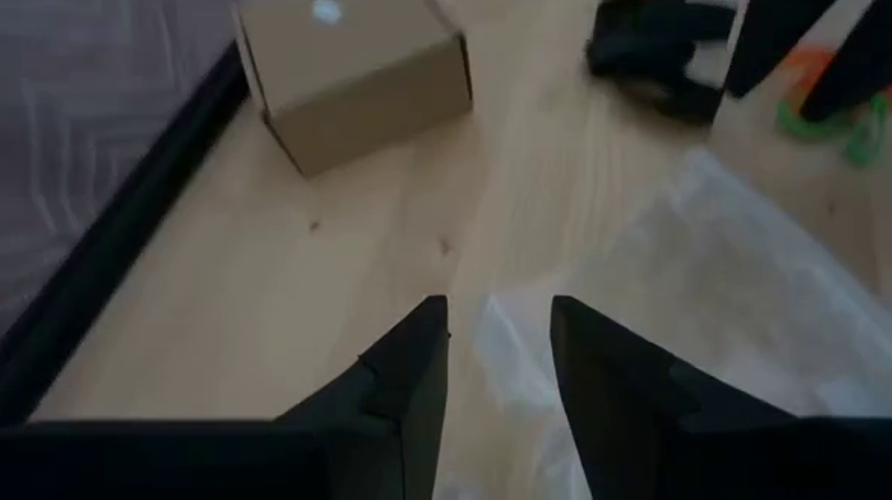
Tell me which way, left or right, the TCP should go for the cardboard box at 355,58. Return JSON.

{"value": "left"}

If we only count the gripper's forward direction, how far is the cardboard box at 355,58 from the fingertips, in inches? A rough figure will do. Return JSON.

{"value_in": 6}

